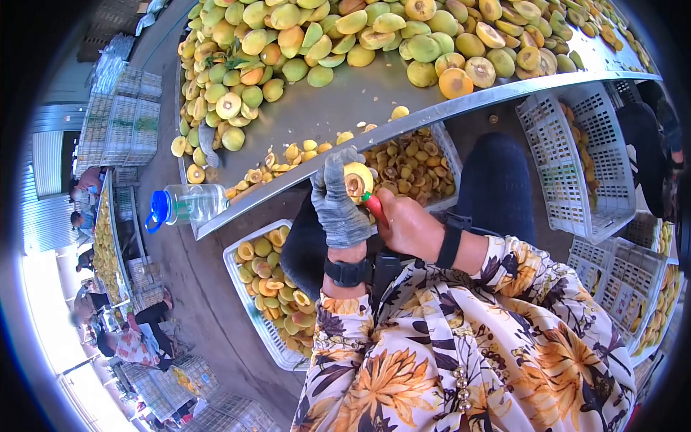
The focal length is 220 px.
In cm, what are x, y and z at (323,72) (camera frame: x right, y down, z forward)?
(-5.0, -30.8, 40.3)

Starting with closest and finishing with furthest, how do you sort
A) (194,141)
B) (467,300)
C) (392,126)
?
(467,300) < (392,126) < (194,141)

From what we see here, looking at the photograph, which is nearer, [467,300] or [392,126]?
[467,300]

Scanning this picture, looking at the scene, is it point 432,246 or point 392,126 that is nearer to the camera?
point 432,246

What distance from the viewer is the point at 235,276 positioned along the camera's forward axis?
0.719 meters

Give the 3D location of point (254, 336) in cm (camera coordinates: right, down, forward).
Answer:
(-53.8, 69.3, 107.6)

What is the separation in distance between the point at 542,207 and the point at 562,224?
12.9cm

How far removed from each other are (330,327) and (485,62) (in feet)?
1.721

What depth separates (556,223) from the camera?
0.555 m

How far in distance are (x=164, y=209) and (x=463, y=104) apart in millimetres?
585

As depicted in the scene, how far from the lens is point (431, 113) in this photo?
31.2 centimetres

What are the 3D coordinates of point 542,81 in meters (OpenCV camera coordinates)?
(0.381, -0.272, 0.241)

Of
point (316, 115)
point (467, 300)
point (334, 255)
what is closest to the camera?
point (467, 300)

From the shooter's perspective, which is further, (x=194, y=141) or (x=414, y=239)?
(x=194, y=141)

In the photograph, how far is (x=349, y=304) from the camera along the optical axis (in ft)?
0.967

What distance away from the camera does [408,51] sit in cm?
31.9

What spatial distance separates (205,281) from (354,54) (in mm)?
1407

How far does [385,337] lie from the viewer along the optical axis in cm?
24.8

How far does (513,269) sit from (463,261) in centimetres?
7.0

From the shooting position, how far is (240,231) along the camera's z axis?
40.48 inches

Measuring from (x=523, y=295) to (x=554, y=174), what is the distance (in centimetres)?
62.4

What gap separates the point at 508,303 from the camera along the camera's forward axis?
213 mm

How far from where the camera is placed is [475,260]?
232 mm
